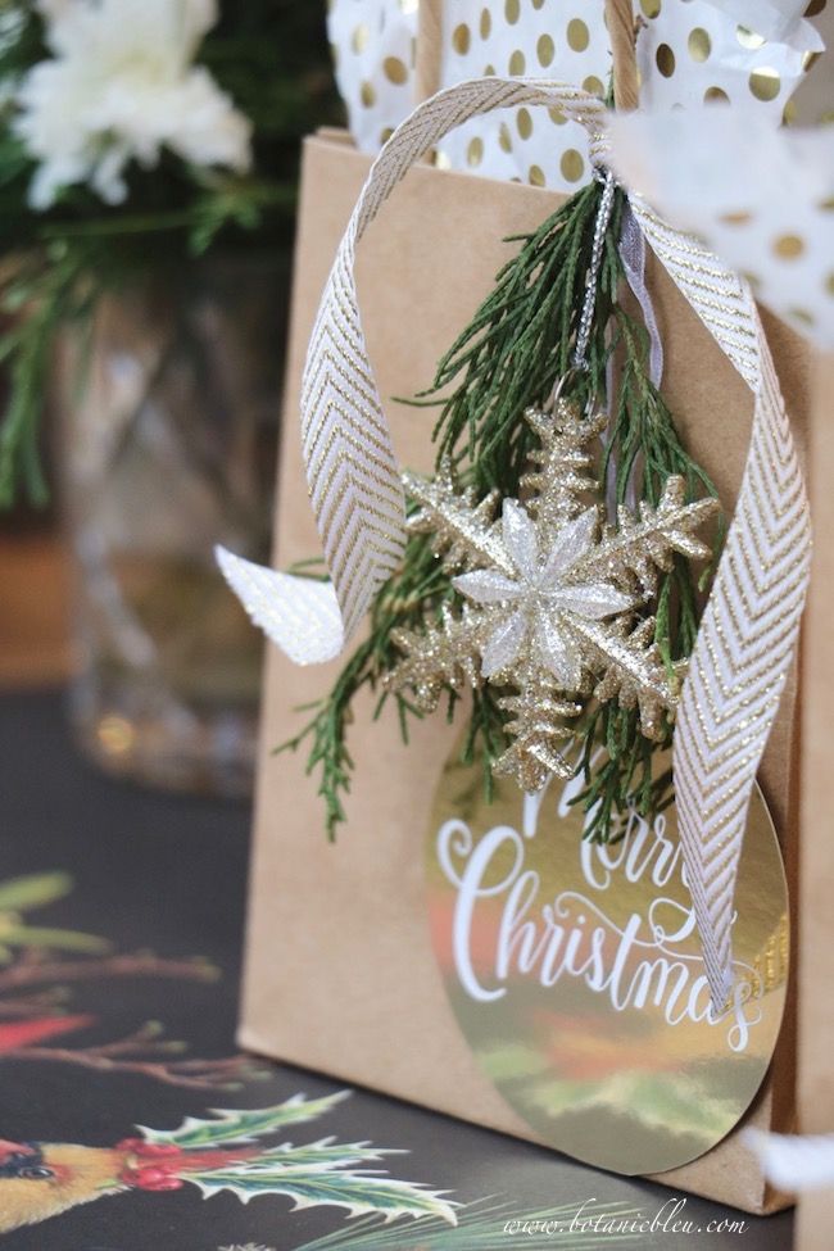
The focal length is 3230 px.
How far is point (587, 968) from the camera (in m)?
0.62
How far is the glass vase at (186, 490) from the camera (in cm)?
86.7
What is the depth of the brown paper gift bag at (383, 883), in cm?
65.8
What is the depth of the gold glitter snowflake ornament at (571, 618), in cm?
60.0
